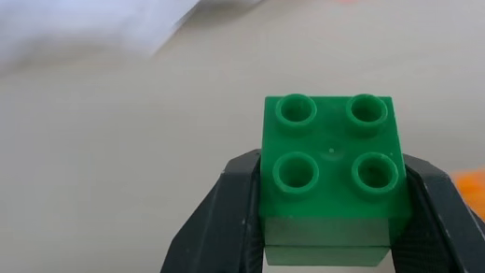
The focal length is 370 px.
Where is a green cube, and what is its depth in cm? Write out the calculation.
Pixel: (331, 171)
Endpoints: (261, 179), (406, 179)
Size in pixels = 406 - 261 = 145 px
Actual size ≈ 3.1 cm
Distance from the camera = focal length · actual size / size in pixels = 370 · 3.1 / 145 = 7.9 cm
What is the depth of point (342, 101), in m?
0.09
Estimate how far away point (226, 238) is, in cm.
6.3
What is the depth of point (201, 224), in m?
0.07
